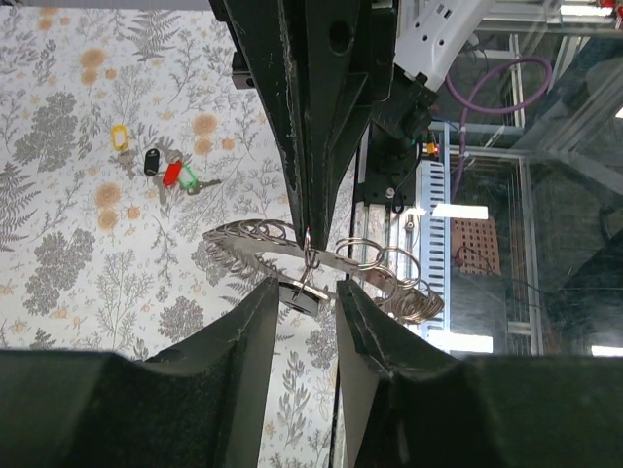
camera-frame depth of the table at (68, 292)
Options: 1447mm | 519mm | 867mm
519mm
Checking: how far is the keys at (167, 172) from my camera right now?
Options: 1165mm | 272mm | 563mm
563mm
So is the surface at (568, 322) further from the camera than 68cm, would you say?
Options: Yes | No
No
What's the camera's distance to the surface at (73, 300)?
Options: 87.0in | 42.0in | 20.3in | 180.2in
20.3in
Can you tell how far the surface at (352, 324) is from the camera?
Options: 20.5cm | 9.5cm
9.5cm
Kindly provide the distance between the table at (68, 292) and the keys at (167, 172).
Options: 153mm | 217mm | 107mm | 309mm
217mm
